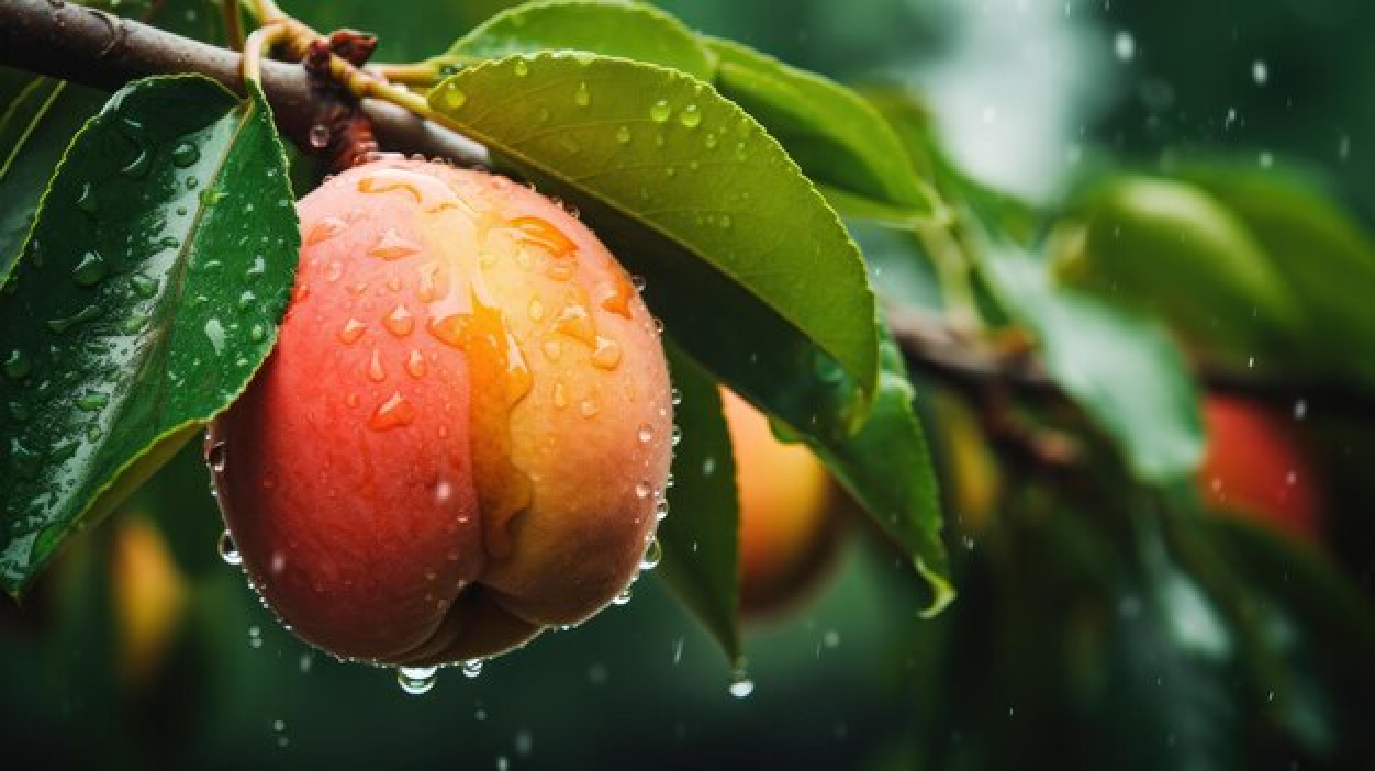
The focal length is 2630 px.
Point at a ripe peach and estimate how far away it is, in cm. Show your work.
Position in the image: (444, 420)
Edges: (396, 662), (493, 179)
Apparent span = √((493 - 396)² + (662 - 179)²) = 493 px
Real span ≈ 6.7 cm
Distance = focal length · real span / apparent span = 2630 · 6.7 / 493 = 35.7 cm
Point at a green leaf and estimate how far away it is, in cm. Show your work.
Position in the image: (690, 220)
Edges: (510, 58), (875, 383)
Apparent span = √((875 - 510)² + (383 - 58)²) = 489 px
Real span ≈ 7.1 cm
Distance = focal length · real span / apparent span = 2630 · 7.1 / 489 = 38.2 cm
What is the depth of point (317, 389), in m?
0.353
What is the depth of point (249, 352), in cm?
34.8
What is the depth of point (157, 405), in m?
0.345
